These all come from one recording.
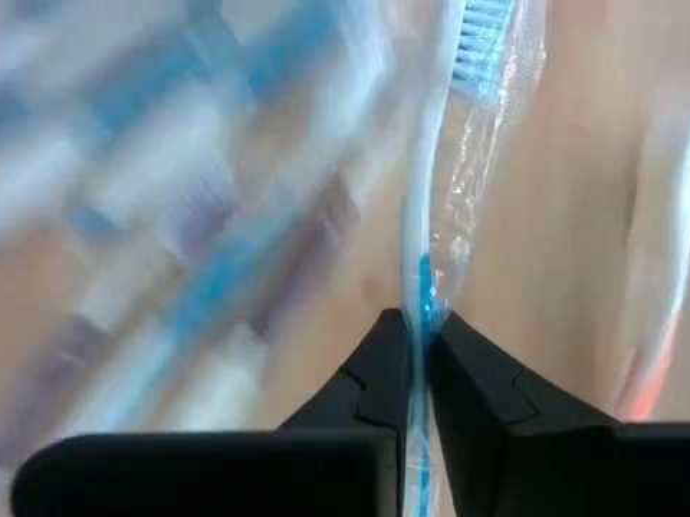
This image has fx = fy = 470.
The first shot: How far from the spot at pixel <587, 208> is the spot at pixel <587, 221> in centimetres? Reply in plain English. The actual distance between the spot at pixel <587, 221> and the spot at pixel <587, 208> is close to 0.4 centimeters.
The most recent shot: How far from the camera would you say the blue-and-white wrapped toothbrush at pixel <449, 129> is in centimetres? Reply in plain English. The blue-and-white wrapped toothbrush at pixel <449, 129> is at a depth of 13.4 centimeters.
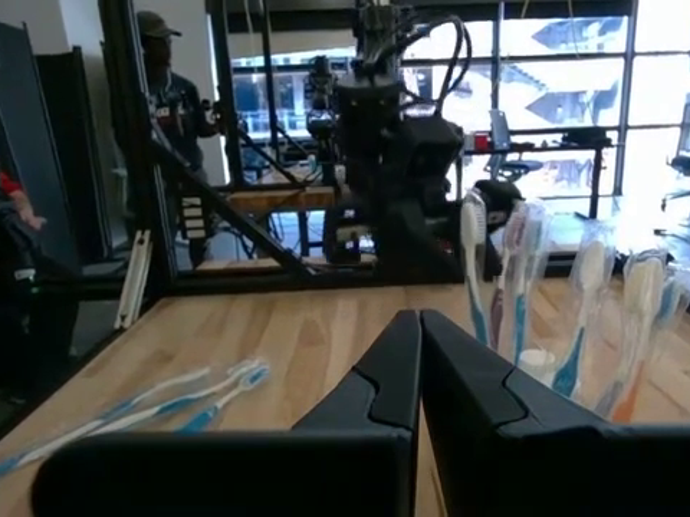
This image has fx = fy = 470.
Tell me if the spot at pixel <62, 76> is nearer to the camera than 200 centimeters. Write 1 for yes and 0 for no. 0
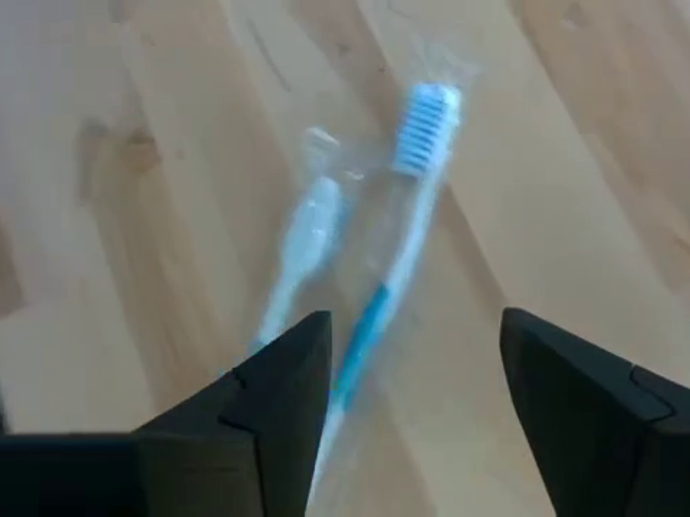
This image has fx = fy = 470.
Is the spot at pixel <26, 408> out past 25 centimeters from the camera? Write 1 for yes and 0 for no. 0
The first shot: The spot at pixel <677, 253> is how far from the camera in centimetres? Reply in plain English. Measured from the camera, the spot at pixel <677, 253> is 13.2 centimeters away.
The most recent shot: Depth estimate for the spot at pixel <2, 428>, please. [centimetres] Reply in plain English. From where the picture was taken, the spot at pixel <2, 428> is about 17.2 centimeters away.
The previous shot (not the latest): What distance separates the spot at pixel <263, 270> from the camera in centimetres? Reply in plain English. The spot at pixel <263, 270> has a depth from the camera of 76.3 centimeters.
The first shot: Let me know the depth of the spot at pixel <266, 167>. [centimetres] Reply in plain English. The spot at pixel <266, 167> sits 13.9 centimeters from the camera.
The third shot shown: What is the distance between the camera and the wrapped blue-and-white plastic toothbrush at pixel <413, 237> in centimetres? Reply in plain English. The distance between the lens and the wrapped blue-and-white plastic toothbrush at pixel <413, 237> is 13.9 centimeters.
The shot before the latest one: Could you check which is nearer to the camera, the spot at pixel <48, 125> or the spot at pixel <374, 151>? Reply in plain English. Comparing how far the spot at pixel <48, 125> and the spot at pixel <374, 151> are from the camera, the nearer is the spot at pixel <374, 151>.
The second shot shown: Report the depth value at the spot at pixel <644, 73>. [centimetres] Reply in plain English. Seen from the camera, the spot at pixel <644, 73> lies at a depth of 401.6 centimeters.
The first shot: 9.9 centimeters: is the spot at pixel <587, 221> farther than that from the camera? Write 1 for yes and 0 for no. 1
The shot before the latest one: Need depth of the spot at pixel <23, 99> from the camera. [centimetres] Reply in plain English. The camera sees the spot at pixel <23, 99> at a depth of 310.4 centimeters.
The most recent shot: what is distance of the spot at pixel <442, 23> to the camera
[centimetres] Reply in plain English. The camera sees the spot at pixel <442, 23> at a depth of 14.3 centimeters.
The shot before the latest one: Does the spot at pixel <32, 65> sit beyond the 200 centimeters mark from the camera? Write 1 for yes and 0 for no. 1
